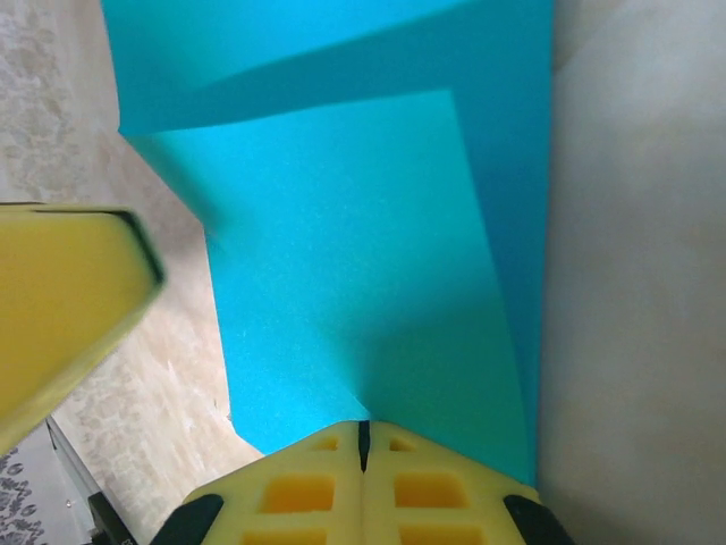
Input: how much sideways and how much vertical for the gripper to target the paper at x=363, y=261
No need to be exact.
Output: 0 centimeters to the left, 4 centimeters up.
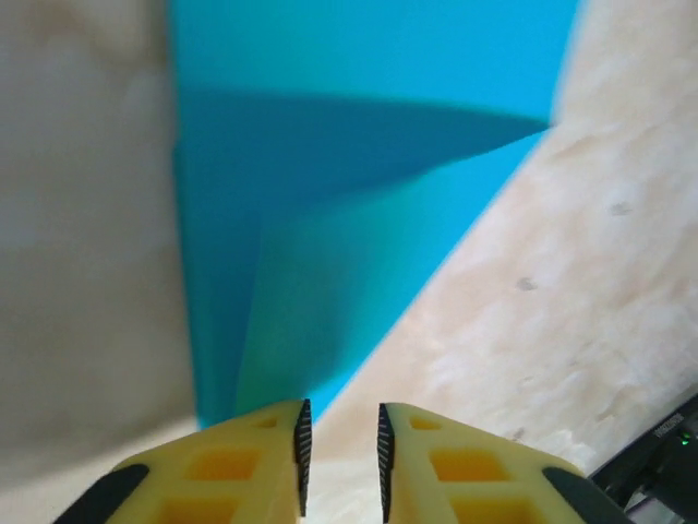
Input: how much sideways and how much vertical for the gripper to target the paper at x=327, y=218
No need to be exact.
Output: 0 centimeters to the left, 4 centimeters up.
